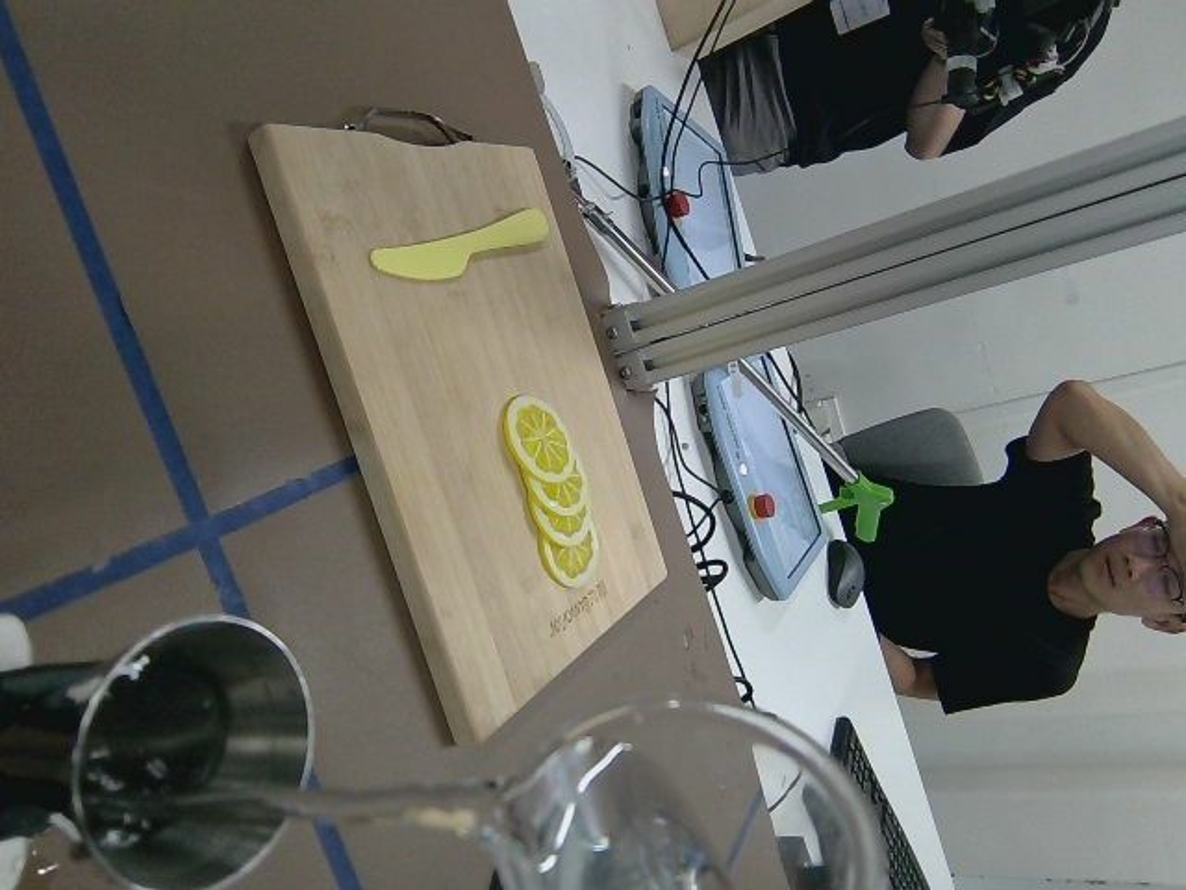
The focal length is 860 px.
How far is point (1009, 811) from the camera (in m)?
2.230
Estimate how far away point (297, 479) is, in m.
0.407
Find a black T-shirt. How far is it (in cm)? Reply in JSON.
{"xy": [960, 557], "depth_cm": 163.0}
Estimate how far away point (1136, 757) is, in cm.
218.5
